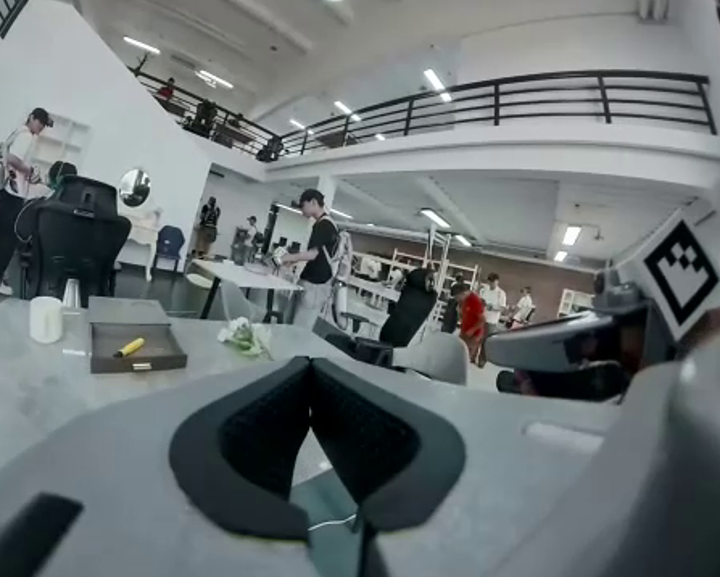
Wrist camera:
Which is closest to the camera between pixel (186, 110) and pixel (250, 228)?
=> pixel (186, 110)
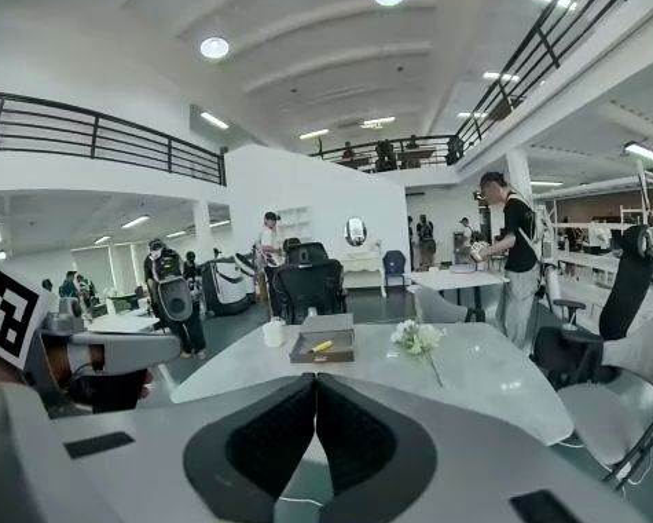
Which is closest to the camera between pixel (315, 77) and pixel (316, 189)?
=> pixel (316, 189)
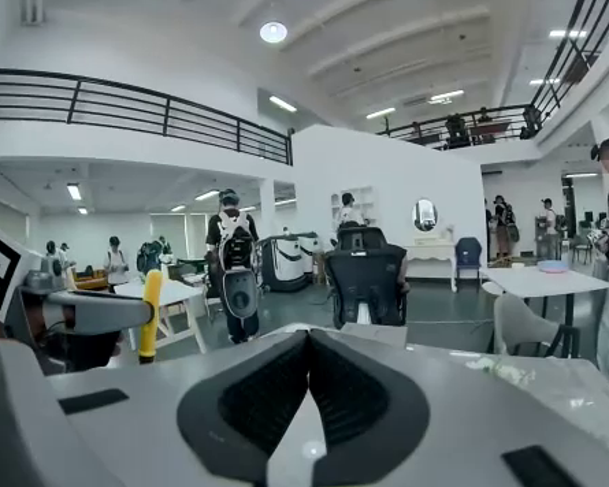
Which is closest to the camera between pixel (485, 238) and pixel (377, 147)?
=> pixel (485, 238)
